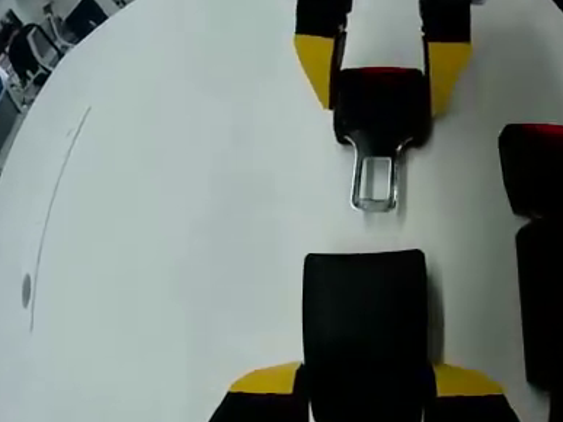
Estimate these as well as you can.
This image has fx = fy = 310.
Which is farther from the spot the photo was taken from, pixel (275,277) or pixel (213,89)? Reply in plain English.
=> When pixel (275,277) and pixel (213,89) are compared by camera distance, the farther is pixel (213,89).
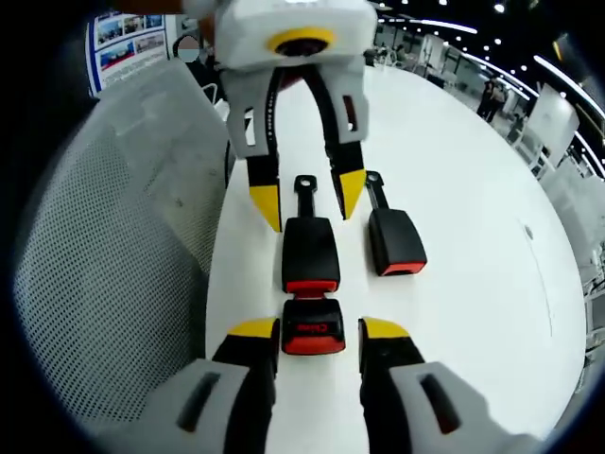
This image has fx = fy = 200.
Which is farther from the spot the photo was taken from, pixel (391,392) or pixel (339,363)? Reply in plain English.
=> When pixel (391,392) and pixel (339,363) are compared by camera distance, the farther is pixel (339,363).
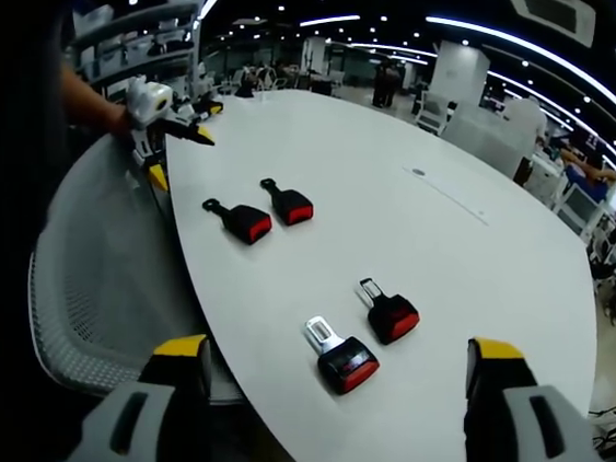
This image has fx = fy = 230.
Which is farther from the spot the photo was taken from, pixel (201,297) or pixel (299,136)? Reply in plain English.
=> When pixel (201,297) and pixel (299,136) are compared by camera distance, the farther is pixel (299,136).
